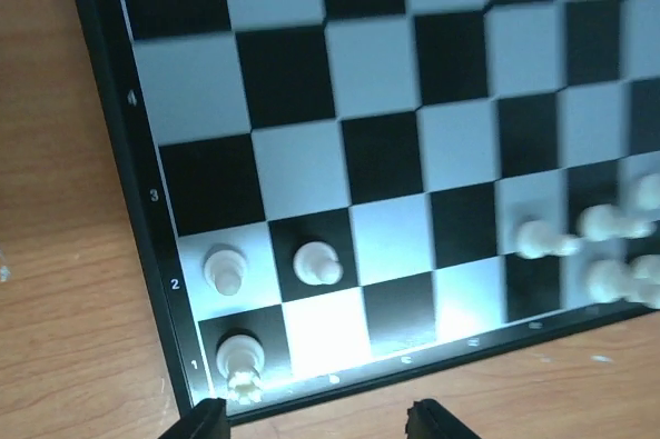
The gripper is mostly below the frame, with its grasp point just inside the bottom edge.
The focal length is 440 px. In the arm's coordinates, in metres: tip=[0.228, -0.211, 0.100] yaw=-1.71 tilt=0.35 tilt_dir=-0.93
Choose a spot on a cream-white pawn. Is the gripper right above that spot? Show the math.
Cream-white pawn: pixel (242, 356)
Spot straight below the gripper: (270, 325)
Error right in the image ≈ -0.012 m
Error up in the image ≈ -0.009 m
Image right, in the arm's axes = (cos(yaw), sin(yaw)) = (cos(-1.71), sin(-1.71)) = (-0.139, -0.990)
Image up, in the arm's axes = (-sin(yaw), cos(yaw)) = (0.990, -0.139)
Move = error right × image right + error up × image up = -0.012 × (-0.139, -0.990) + (-0.009) × (0.990, -0.139) = (-0.007, 0.013) m
New position = tip + move = (0.228, -0.211) + (-0.007, 0.013) = (0.221, -0.198) m
Length of the move = √((-0.007)² + 0.013²) = 0.015 m
Lined up (within 0.02 m)? 0.015 < 0.02, so yes
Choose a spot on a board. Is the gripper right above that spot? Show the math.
Board: pixel (395, 132)
Spot straight below the gripper: (270, 325)
Error right in the image ≈ 0.049 m
Error up in the image ≈ 0.071 m
Image right, in the arm's axes = (cos(yaw), sin(yaw)) = (cos(-1.71), sin(-1.71)) = (-0.139, -0.990)
Image up, in the arm's axes = (-sin(yaw), cos(yaw)) = (0.990, -0.139)
Move = error right × image right + error up × image up = 0.049 × (-0.139, -0.990) + 0.071 × (0.990, -0.139) = (0.063, -0.058) m
New position = tip + move = (0.228, -0.211) + (0.063, -0.058) = (0.291, -0.269) m
Length of the move = √(0.063² + (-0.058)²) = 0.086 m
Lined up (within 0.02 m)? 0.086 ≥ 0.02, so no
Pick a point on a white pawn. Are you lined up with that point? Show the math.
White pawn: pixel (315, 261)
Spot straight below the gripper: (270, 325)
Error right in the image ≈ 0.016 m
Error up in the image ≈ 0.025 m
Image right, in the arm's axes = (cos(yaw), sin(yaw)) = (cos(-1.71), sin(-1.71)) = (-0.139, -0.990)
Image up, in the arm's axes = (-sin(yaw), cos(yaw)) = (0.990, -0.139)
Move = error right × image right + error up × image up = 0.016 × (-0.139, -0.990) + 0.025 × (0.990, -0.139) = (0.023, -0.019) m
New position = tip + move = (0.228, -0.211) + (0.023, -0.019) = (0.251, -0.230) m
Length of the move = √(0.023² + (-0.019)²) = 0.030 m
Lined up (within 0.02 m)? 0.030 ≥ 0.02, so no
